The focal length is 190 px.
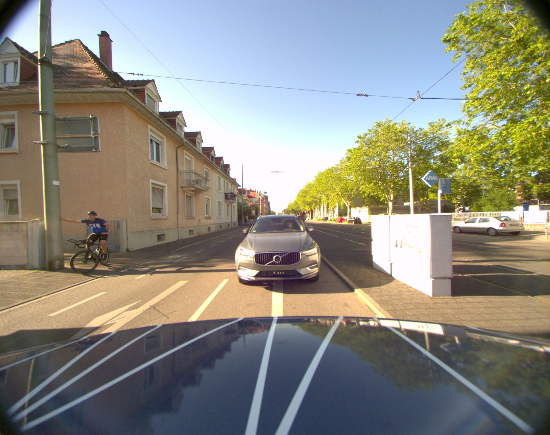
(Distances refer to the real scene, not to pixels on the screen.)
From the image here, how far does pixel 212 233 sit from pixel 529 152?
25805 mm

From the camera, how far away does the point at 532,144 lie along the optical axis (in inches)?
539

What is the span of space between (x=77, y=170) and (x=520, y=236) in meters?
26.5

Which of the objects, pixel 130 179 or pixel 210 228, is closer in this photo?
pixel 130 179

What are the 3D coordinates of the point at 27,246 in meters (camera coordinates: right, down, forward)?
(-7.44, 0.80, 5.78)

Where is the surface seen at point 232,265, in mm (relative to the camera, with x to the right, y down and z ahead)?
(-914, 963, 4089)

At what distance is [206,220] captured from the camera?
64.2ft

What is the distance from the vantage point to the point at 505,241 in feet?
38.0

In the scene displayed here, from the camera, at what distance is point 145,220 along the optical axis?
10.7 m

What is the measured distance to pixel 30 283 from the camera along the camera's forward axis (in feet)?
17.2

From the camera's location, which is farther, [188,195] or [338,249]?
[188,195]

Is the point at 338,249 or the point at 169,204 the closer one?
the point at 338,249

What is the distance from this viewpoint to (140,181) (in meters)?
10.3

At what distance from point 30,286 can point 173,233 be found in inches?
330

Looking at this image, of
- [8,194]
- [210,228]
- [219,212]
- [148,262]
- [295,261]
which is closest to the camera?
[295,261]

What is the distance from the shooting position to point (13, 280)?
17.4 ft

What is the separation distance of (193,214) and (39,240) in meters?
10.9

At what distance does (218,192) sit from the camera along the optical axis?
77.5 feet

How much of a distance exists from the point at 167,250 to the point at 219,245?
309 cm

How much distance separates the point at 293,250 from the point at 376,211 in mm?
45455

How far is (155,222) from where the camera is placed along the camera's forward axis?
11.5 m

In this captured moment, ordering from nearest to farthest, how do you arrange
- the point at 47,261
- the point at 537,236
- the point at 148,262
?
the point at 47,261 → the point at 148,262 → the point at 537,236

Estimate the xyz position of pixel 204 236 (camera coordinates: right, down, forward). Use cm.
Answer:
(-655, 152, 1768)
